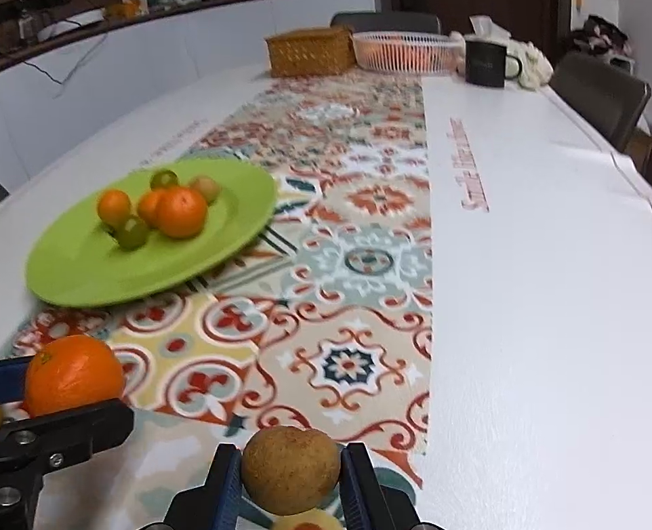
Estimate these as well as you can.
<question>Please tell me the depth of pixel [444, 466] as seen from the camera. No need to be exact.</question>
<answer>Somewhere near 0.16 m.</answer>
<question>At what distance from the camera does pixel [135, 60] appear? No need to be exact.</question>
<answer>That's 1.40 m.</answer>
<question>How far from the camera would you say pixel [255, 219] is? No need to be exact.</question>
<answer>Roughly 0.29 m.</answer>
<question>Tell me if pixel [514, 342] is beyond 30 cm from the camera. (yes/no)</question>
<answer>No</answer>
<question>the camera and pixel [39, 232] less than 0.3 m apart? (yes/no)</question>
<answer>No</answer>
